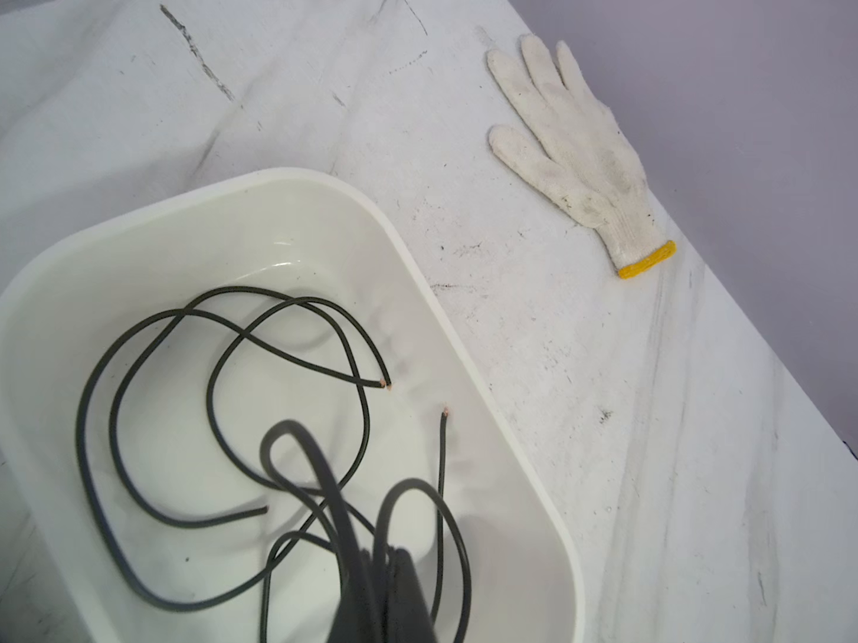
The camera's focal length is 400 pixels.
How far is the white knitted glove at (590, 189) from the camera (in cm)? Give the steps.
Physical span ≈ 21.1 cm
Opposite edges: (496, 49), (644, 270)
Span in pixels = √((644 − 496)² + (270 − 49)²) = 266 px
Depth = focal length × physical span / span in pixels = 400 × 21.1 / 266 = 31.7 cm
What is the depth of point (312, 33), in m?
0.282
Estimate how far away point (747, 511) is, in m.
0.305
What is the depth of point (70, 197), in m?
0.209
